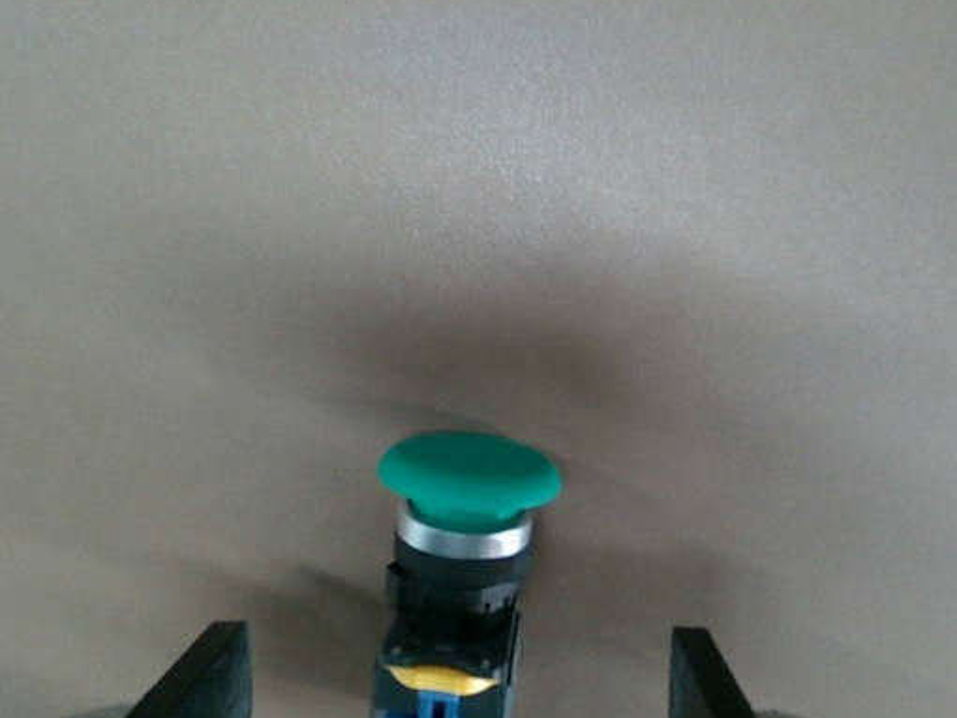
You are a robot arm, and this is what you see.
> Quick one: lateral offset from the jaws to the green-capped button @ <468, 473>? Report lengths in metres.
right: 0.001 meters
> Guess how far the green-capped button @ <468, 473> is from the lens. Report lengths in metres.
around 0.152 meters
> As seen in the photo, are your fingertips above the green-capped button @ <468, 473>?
no
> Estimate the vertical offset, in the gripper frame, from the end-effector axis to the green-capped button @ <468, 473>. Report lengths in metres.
up: 0.042 meters
